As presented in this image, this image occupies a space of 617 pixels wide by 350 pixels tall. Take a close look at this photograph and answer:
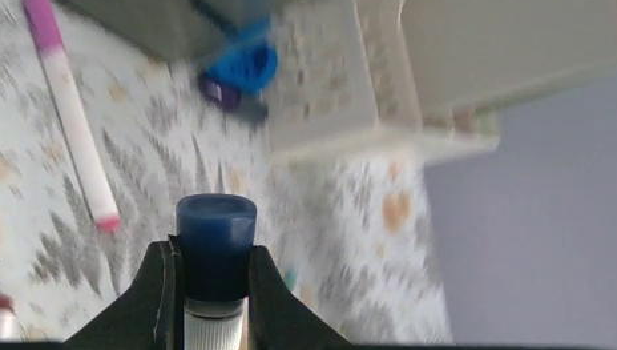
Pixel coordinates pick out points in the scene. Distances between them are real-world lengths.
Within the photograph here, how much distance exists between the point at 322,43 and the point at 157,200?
16.3cm

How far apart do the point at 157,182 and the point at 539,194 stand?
52.5cm

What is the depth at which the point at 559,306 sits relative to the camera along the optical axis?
0.695 meters

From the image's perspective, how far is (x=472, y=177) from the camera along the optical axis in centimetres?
74.7

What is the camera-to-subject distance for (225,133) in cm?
39.0

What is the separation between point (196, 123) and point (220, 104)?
2.0cm

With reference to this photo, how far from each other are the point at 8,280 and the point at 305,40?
10.17 inches

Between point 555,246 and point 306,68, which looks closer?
point 306,68

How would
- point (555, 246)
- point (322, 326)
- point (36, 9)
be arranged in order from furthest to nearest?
point (555, 246) > point (36, 9) > point (322, 326)

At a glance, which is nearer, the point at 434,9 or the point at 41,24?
the point at 41,24

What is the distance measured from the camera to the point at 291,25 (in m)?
0.413

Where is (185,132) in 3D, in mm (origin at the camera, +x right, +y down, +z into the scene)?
(-78, -27, 353)

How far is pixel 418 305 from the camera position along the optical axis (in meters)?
0.609

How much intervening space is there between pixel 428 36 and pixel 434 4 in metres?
0.025

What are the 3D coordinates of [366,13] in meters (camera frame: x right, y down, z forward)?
(0.045, -0.130, 0.475)

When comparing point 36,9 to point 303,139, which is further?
point 303,139

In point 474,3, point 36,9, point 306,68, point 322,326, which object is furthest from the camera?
point 474,3

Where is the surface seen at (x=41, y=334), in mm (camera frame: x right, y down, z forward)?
(-119, 71, 240)

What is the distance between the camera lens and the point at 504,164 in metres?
0.731

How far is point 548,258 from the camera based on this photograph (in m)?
0.702

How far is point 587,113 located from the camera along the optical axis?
27.30 inches

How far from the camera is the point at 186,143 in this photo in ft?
1.156

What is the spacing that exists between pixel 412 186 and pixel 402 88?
23.4cm
